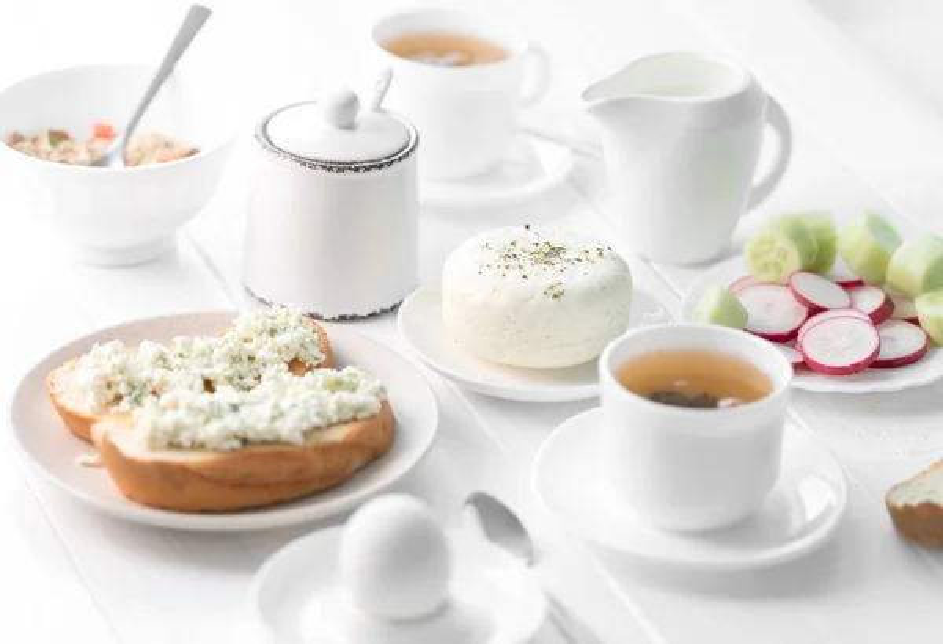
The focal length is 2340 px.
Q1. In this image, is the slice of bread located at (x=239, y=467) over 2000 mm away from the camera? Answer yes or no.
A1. no

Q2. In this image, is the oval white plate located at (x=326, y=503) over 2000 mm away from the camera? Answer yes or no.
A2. no

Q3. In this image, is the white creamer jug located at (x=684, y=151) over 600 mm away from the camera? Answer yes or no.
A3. yes

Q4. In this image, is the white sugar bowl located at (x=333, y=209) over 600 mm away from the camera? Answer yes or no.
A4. yes

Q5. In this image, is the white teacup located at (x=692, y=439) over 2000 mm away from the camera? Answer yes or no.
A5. no

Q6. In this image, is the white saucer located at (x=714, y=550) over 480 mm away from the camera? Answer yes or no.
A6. yes

